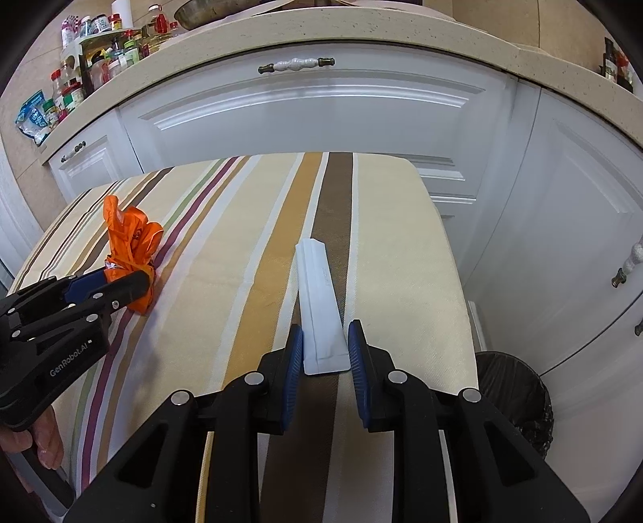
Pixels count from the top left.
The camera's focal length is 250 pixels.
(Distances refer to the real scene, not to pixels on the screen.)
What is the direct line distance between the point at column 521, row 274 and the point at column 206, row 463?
54.7cm

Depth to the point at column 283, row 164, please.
27.3cm

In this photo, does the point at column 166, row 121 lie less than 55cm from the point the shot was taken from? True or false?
true

